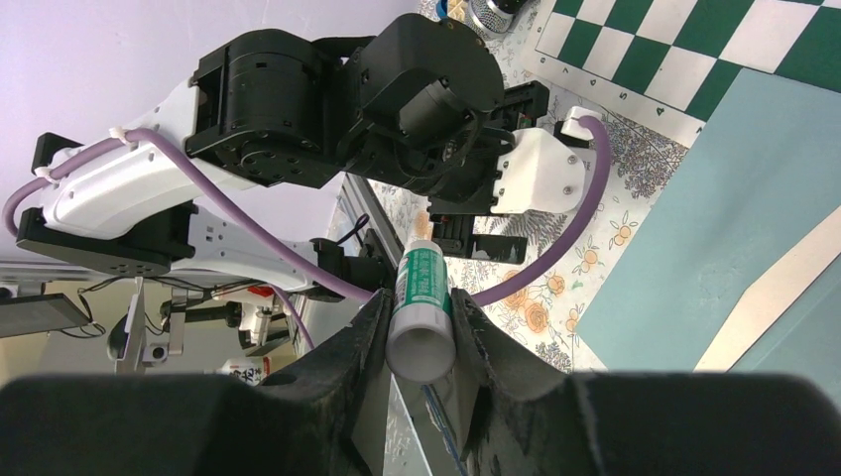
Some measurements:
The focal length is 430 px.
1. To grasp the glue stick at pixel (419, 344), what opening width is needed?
1.6 cm.
